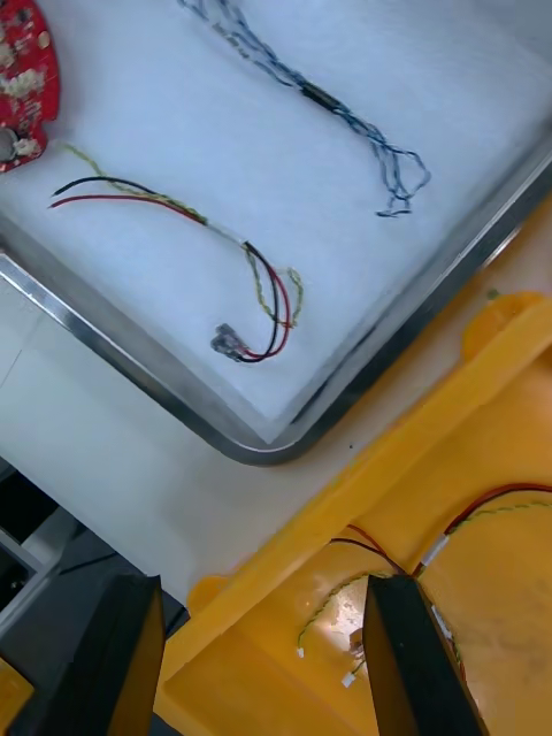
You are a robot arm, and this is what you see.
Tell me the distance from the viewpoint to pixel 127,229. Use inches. The distance from the camera to pixel 127,229 is 9.8 in.
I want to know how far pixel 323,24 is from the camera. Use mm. Along the camera's viewing axis, pixel 323,24 is 208 mm out.
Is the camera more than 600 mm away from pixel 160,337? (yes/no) no
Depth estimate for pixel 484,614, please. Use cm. The camera sees pixel 484,614 at a depth of 27.0 cm.
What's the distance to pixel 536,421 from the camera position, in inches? In this image, the depth of pixel 536,421 is roughly 9.3 in.
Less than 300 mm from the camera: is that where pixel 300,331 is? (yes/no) yes
